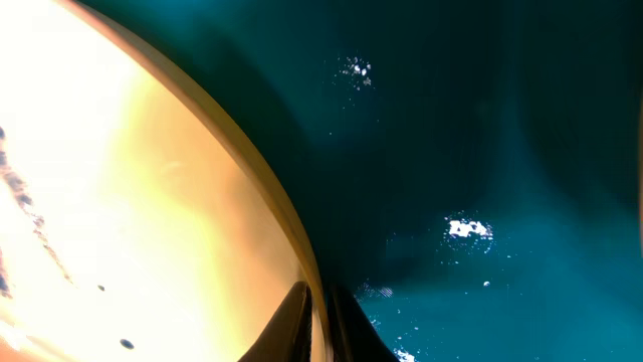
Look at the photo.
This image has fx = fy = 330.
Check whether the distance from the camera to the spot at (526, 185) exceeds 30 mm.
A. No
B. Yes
B
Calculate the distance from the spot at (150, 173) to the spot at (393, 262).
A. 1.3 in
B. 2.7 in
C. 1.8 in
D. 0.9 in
B
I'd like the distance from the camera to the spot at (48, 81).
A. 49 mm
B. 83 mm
B
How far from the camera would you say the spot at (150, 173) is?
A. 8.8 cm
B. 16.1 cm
A
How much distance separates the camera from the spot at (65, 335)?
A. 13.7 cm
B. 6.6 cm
A
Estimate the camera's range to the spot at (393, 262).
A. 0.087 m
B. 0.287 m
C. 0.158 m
A
